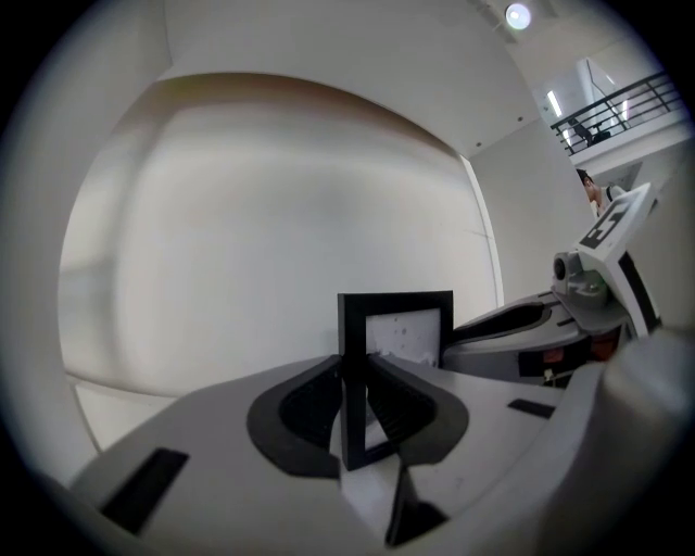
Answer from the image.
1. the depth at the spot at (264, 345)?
Around 6.2in
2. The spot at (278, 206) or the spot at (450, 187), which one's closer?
The spot at (278, 206)
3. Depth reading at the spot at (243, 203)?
Around 6.7in
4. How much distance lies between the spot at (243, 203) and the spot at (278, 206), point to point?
Around 1.7in
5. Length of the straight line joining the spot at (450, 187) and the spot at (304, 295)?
Around 15.3in
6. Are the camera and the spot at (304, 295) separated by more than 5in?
Yes
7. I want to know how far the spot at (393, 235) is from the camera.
Around 9.3in
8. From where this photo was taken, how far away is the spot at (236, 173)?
Around 6.7in
